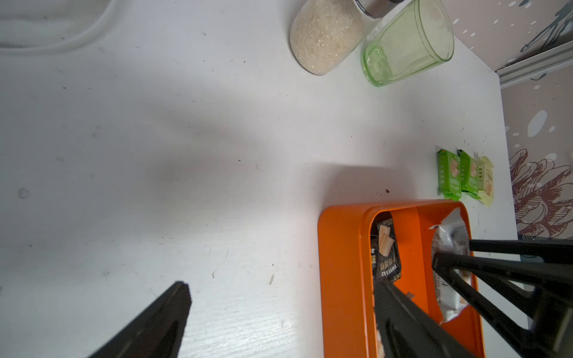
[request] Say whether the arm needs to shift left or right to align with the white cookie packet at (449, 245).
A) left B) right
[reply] B
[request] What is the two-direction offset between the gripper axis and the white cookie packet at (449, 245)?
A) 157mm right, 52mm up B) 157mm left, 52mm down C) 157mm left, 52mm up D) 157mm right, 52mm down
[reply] D
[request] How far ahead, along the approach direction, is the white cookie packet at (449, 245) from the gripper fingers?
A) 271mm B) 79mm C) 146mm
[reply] B
